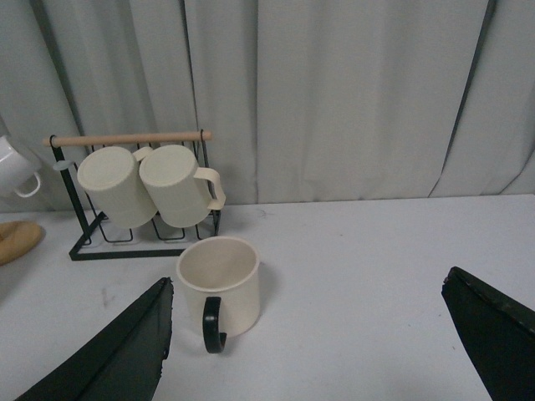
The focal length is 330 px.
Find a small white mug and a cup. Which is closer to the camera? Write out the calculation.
Small white mug: pixel (19, 163), depth ≈ 49.2 cm
Cup: pixel (218, 267), depth ≈ 43.7 cm
Comparison: 43.7 < 49.2
Answer: cup
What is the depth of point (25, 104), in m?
0.509
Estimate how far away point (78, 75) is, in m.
0.504
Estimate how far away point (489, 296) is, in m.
0.082
